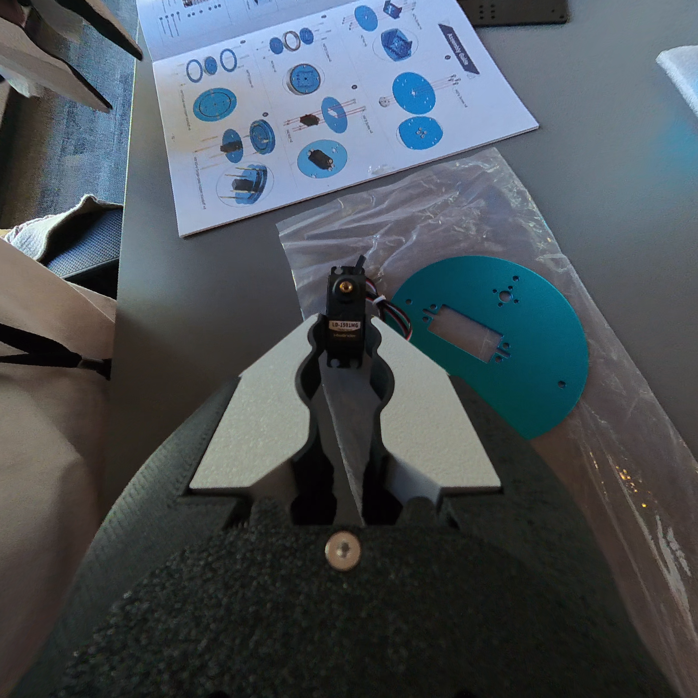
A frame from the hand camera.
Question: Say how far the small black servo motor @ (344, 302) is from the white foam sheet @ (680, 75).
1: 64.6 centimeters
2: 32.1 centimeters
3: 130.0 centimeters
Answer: 2

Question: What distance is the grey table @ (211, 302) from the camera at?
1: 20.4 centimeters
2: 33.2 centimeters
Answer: 1

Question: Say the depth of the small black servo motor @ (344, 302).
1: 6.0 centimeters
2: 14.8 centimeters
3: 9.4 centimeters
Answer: 2

